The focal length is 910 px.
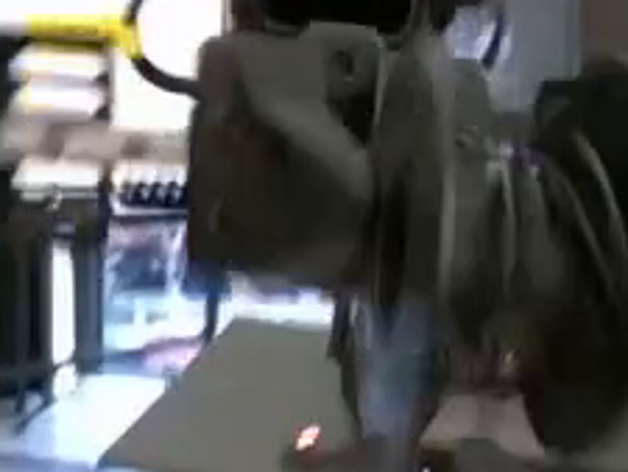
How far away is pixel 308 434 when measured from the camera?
101.6 centimetres

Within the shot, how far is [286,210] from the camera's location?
22.3 centimetres

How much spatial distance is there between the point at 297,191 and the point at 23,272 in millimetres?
2942

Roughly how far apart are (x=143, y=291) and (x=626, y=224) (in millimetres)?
3271

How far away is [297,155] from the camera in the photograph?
0.219 meters

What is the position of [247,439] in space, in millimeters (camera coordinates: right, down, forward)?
(-78, 238, 1039)

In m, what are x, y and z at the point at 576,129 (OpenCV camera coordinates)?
(0.074, -0.029, 0.255)

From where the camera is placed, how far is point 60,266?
317.3cm

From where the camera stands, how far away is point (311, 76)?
224mm

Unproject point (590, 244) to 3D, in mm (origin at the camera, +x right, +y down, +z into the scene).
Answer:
(76, 3, 248)

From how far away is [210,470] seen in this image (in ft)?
3.146

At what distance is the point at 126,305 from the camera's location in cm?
343.0

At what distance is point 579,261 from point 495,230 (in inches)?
1.24

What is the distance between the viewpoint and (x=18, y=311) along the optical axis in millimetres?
2996

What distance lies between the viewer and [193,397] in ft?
3.795
